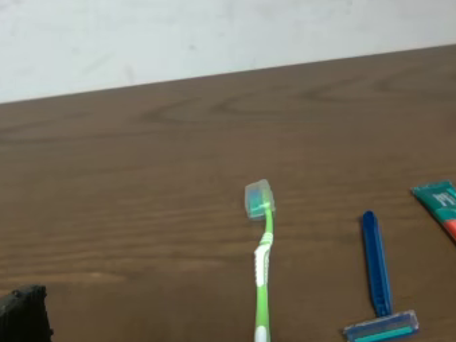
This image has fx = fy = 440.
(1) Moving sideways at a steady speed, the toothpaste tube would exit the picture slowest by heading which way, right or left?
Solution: Left
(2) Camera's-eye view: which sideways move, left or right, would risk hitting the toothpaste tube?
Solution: Right
